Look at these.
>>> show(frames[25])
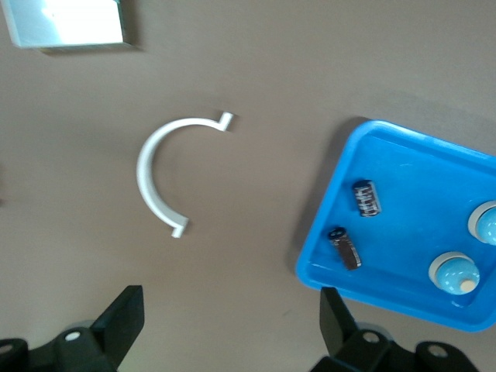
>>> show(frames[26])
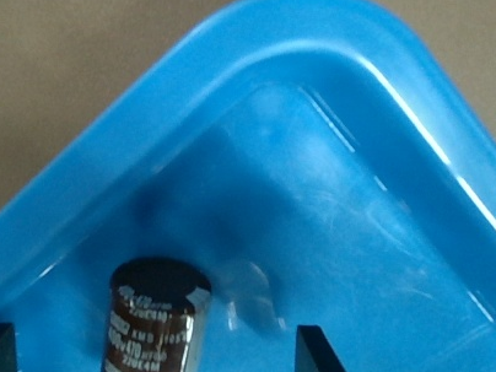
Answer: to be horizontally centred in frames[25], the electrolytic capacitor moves left.
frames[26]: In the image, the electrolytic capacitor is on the left.
